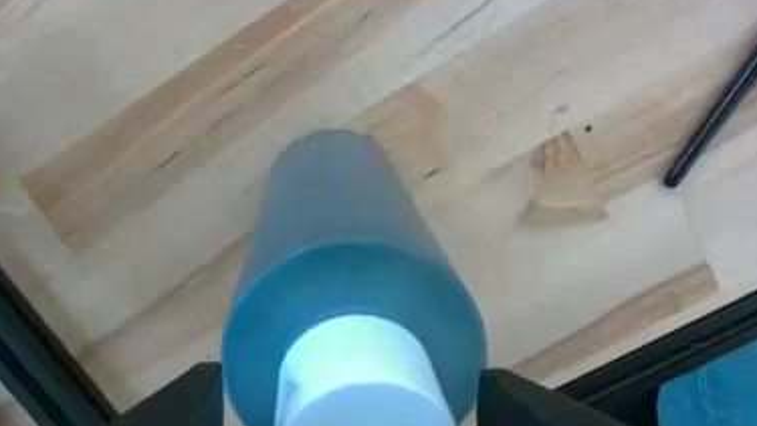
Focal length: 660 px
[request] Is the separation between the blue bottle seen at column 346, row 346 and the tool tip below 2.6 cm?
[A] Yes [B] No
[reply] [A] Yes
